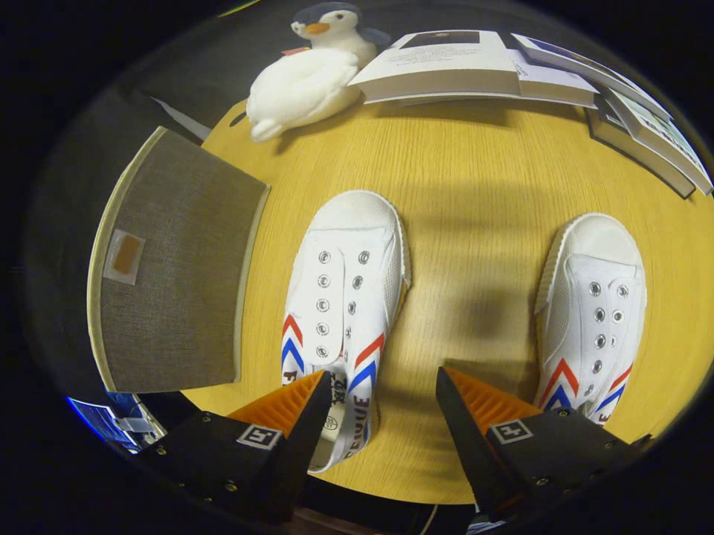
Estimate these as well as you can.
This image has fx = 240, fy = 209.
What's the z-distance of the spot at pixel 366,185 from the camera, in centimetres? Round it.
Close to 22 cm.
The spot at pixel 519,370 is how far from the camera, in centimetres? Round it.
About 14 cm.
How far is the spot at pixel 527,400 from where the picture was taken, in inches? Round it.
About 5 in.
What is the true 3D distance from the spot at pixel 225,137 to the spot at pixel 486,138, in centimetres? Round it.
Roughly 54 cm in a straight line.
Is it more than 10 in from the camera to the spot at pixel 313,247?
no
